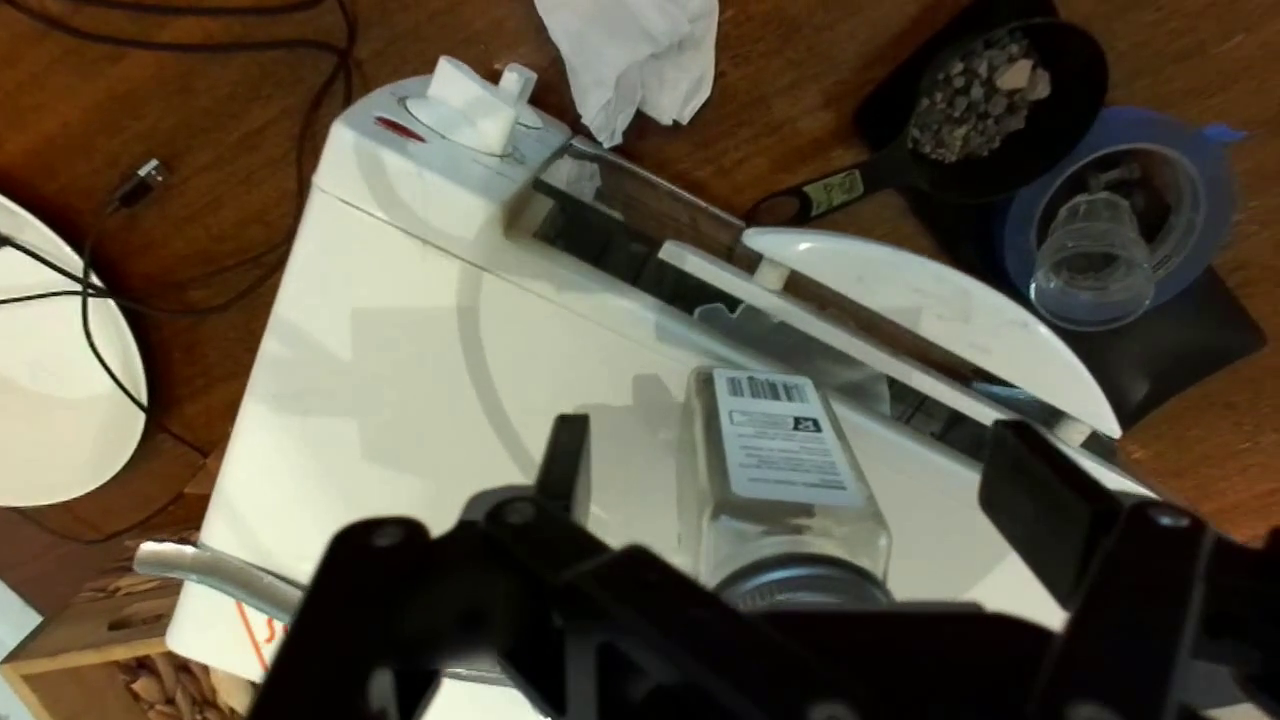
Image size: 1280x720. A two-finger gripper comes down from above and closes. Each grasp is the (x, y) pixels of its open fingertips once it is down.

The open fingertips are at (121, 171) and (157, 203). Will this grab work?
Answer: Yes

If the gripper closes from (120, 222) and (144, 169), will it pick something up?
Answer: No

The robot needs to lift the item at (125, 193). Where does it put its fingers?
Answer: [[118, 165], [160, 209]]

